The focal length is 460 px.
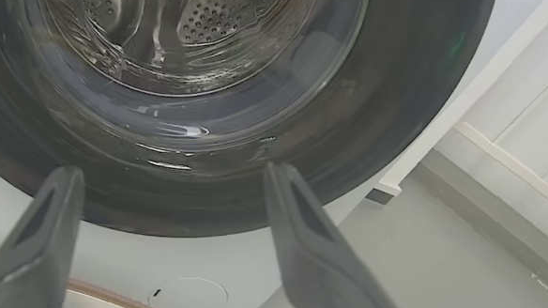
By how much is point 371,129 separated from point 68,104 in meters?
0.30

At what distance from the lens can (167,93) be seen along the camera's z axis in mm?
496

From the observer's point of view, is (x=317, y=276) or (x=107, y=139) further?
(x=107, y=139)

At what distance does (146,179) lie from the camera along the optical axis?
462mm

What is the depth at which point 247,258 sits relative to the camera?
624mm

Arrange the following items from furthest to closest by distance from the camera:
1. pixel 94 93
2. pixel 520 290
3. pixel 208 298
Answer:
pixel 520 290 → pixel 208 298 → pixel 94 93

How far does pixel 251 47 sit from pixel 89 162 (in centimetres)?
20.6

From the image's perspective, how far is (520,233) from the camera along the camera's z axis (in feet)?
5.96

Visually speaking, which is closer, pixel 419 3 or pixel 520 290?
pixel 419 3

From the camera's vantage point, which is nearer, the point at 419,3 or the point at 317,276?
the point at 317,276

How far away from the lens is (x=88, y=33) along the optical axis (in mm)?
437

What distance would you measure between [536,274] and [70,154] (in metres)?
1.74

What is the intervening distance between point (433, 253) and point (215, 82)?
1.14 metres

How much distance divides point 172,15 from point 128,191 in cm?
18.5

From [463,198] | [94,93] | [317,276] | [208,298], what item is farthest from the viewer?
[463,198]

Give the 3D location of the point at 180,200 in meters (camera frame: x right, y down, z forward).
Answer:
(-0.099, 0.049, 0.476)

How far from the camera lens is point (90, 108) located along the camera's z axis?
1.469ft

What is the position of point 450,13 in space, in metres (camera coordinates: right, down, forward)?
(0.145, -0.118, 0.413)

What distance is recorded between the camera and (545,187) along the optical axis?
1.86 m

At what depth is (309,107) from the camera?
1.535 ft

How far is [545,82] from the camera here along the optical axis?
6.050 ft

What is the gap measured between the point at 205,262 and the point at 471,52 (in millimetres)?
394

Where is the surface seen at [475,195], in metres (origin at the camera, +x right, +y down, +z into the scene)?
(0.751, 0.159, 1.904)
